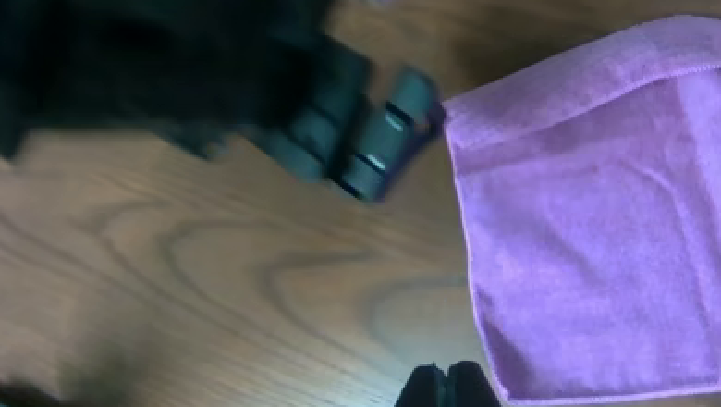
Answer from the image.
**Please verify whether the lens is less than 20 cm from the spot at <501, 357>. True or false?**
false

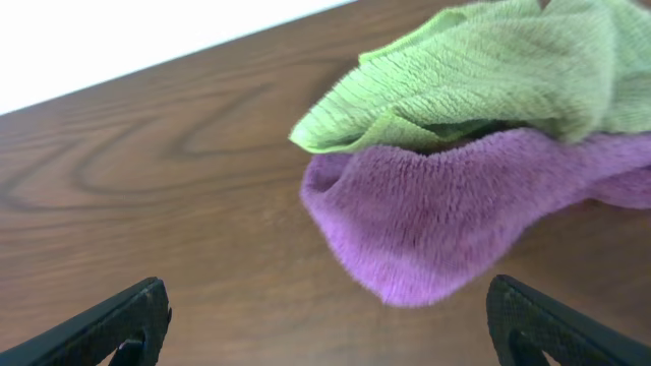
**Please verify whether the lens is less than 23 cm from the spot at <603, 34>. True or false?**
true

